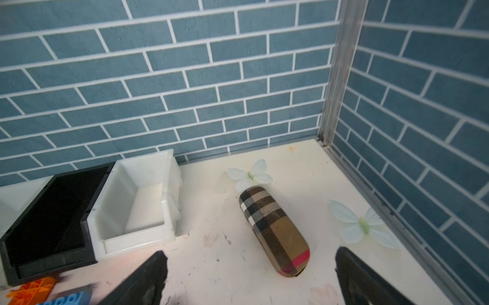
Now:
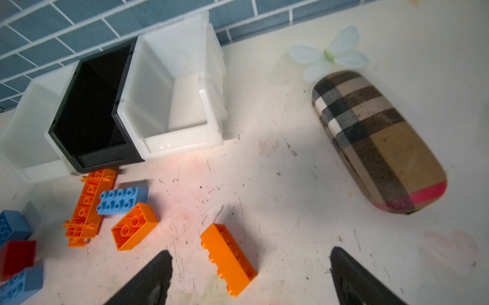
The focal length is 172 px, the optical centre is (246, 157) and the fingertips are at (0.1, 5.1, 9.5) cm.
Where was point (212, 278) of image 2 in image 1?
out of view
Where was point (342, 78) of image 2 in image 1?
[254, 191]
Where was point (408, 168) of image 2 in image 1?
[289, 243]
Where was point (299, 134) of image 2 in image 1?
[232, 228]
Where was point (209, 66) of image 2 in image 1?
[170, 184]
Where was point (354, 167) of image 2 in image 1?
[264, 247]
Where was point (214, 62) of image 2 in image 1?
[174, 179]
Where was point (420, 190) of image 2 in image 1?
[296, 257]
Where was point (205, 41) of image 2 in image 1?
[169, 167]
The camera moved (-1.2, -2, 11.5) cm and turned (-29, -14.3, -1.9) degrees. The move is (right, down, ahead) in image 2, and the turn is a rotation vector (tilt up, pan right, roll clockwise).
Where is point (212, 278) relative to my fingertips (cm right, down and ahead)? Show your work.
In image 1: out of view, so can't triangulate
Estimated depth ≈ 19.7 cm
Right of the camera ≈ -3.9 cm
Down from the camera ≈ 12.9 cm
Offset = (right, down, depth) − fingertips = (-3.9, 12.9, 19.7) − (0.1, 5.1, 9.5) = (-4.0, 7.8, 10.2) cm
If I closed now, would that point be between the fingertips? no
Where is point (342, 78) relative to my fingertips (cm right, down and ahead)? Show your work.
In image 1: (254, 191)
Lens distortion: small
With the camera's turn undone = (254, 191) rotated by (29, 14.3, 1.9) degrees = (301, 102)
Parallax in x = 301 − 342 = -41 px
Pixels from centre = 301 − 246 = 55 px
Depth = (focal length × move right − pixels from centre × move ahead) ÷ parallax = (172 × (-1.2) − 55 × 11.5) ÷ (-41) = (-206.4 − 632.5) ÷ (-41) = -838.9 ÷ (-41) = 20.5 cm
Right of the camera ≈ 11.5 cm
Down from the camera ≈ -8.8 cm
Offset = (right, down, depth) − fingertips = (11.5, -8.8, 20.5) − (0.1, 5.1, 9.5) = (11.4, -13.9, 11.0) cm
If I closed now, would that point be between the fingertips? no
